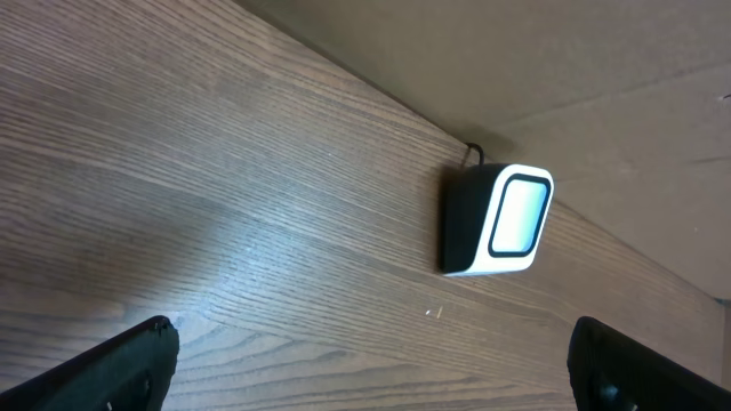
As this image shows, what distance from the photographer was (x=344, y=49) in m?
0.347

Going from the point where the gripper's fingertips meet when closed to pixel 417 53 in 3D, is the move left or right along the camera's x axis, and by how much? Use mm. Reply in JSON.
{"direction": "right", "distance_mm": 45}

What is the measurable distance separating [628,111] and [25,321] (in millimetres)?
485

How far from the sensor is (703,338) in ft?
2.536

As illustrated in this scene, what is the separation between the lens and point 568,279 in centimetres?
54.0

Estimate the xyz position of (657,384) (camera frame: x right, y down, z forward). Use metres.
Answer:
(0.051, 0.031, 0.064)

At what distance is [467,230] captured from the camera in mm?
378

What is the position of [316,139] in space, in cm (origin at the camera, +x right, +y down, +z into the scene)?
(-4.7, -6.3, 35.1)

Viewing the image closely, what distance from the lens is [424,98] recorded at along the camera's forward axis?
38.7cm

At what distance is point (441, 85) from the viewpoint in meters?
0.359

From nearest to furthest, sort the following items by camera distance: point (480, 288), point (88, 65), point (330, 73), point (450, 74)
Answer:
point (88, 65), point (450, 74), point (330, 73), point (480, 288)

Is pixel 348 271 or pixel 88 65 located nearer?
pixel 88 65

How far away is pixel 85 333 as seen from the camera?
250 mm

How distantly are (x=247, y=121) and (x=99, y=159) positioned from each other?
111 mm

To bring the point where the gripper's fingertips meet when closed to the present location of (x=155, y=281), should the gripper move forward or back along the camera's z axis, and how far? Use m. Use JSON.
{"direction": "forward", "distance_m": 0.179}

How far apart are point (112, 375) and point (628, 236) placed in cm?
71.6

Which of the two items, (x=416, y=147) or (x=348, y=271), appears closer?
(x=348, y=271)

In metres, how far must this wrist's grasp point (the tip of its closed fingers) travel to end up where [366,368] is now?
0.293

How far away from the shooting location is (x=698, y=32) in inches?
9.42

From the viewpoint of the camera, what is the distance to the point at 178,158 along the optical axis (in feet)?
0.946

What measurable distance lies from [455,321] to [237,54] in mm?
354

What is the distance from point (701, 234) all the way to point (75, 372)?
700 mm

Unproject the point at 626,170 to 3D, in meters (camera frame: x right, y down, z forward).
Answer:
(0.293, -0.041, 0.415)

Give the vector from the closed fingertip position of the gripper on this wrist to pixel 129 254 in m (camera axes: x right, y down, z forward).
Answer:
(-0.171, 0.001, 0.171)

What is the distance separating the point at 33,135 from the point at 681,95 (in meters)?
0.475

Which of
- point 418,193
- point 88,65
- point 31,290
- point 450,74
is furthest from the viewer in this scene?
point 418,193

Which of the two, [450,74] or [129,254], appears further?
[450,74]
